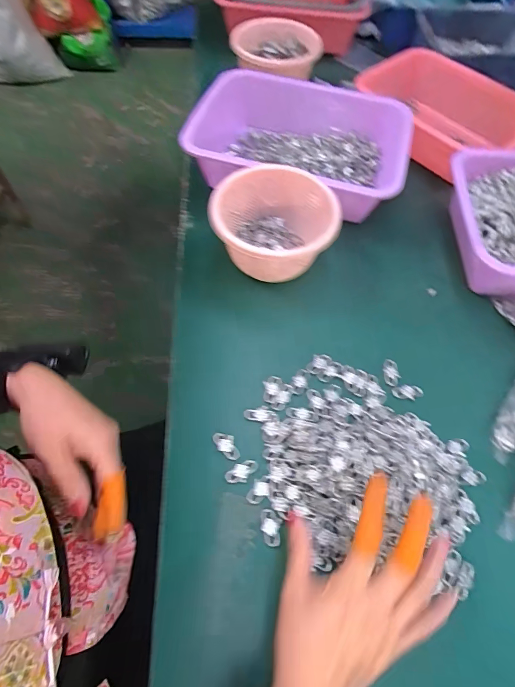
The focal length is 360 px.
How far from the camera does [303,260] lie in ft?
1.459

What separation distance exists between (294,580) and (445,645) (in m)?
0.361

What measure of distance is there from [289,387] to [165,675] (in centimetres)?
27.9

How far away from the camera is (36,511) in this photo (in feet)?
0.862

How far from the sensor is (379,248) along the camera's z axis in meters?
0.515

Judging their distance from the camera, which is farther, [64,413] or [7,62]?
[7,62]

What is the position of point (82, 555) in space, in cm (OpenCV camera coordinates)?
(-17.2, 20.8, 35.3)

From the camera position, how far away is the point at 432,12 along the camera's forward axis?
27.94 inches

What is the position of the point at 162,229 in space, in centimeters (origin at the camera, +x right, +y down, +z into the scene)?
(-39.8, -47.5, 149.8)

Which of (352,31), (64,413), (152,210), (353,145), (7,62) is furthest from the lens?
(7,62)

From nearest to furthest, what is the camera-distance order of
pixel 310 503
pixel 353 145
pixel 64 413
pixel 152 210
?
pixel 64 413 → pixel 310 503 → pixel 353 145 → pixel 152 210

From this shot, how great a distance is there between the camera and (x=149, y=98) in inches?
68.20

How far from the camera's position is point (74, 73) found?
1.783 metres

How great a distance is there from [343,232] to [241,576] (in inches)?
17.51

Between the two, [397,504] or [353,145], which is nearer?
[397,504]

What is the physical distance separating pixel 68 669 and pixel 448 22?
1156 millimetres

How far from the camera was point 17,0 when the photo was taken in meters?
1.518

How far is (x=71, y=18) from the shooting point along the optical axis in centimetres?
163.3

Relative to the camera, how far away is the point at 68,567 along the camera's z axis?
340 millimetres

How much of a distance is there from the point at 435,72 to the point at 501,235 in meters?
0.375

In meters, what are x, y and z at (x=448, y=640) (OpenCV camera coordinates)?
(0.250, 0.387, 0.468)

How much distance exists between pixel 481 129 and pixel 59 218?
148.6 centimetres
